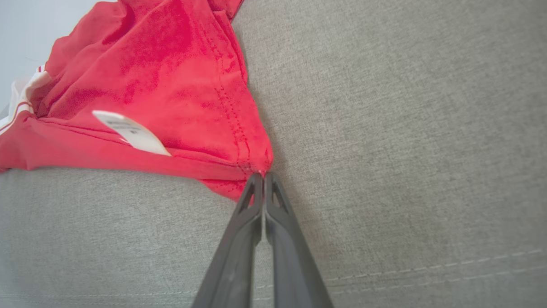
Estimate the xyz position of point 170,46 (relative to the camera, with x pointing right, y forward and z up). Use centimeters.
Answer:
(-7.9, 17.5, 8.3)

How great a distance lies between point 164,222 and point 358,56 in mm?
155

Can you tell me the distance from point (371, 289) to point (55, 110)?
293mm

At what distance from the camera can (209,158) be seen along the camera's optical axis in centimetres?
13.2

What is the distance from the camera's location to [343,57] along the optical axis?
13.2 centimetres

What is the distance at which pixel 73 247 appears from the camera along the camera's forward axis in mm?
161

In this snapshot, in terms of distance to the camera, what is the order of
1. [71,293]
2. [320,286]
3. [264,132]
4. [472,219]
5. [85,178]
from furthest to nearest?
[85,178] → [71,293] → [264,132] → [472,219] → [320,286]

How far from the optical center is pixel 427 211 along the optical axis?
9.5 centimetres

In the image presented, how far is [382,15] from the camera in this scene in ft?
0.44

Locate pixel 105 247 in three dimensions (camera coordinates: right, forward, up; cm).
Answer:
(-12.1, 15.0, -6.8)

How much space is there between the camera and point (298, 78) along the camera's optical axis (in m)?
0.14

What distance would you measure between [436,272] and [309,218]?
0.194 feet

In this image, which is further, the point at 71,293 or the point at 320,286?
the point at 71,293

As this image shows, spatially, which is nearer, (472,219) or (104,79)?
(472,219)

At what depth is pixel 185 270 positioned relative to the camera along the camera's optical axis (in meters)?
0.13

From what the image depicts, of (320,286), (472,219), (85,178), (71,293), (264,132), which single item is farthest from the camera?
(85,178)

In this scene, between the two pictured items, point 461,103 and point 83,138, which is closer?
point 461,103

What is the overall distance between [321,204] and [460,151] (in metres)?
0.07

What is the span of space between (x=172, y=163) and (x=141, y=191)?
0.04m

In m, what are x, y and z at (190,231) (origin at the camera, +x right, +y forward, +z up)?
(-0.050, 0.130, -0.047)

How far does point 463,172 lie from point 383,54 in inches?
2.86

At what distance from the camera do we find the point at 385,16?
0.433 feet

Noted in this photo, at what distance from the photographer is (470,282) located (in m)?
0.08
